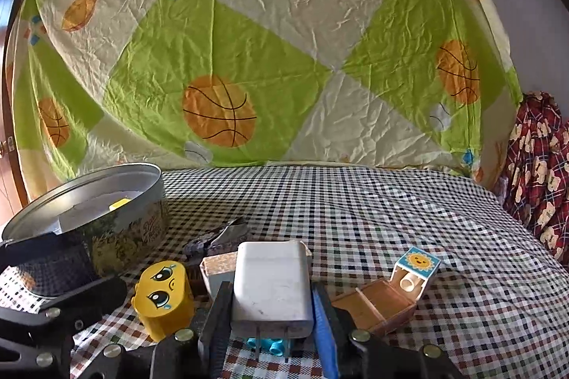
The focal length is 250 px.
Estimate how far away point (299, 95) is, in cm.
43.5
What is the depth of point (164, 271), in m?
0.18
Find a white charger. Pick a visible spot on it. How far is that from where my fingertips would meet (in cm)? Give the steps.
Where the fingertips would meet: at (272, 292), depth: about 12.9 cm
White charger: at (272, 289), depth: about 11.0 cm
Forward = object depth - fingertip depth = 11.0 - 12.9 = -1.9 cm
Right of the fingertips: about 0.0 cm
Down from the fingertips: about -0.7 cm
Total distance = sqrt(forward^2 + right^2 + down^2) = sqrt((-1.9)^2 + 0.0^2 + (-0.7)^2) = 2.0 cm
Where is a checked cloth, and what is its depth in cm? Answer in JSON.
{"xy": [407, 229], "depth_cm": 28.0}
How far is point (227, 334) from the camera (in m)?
0.09
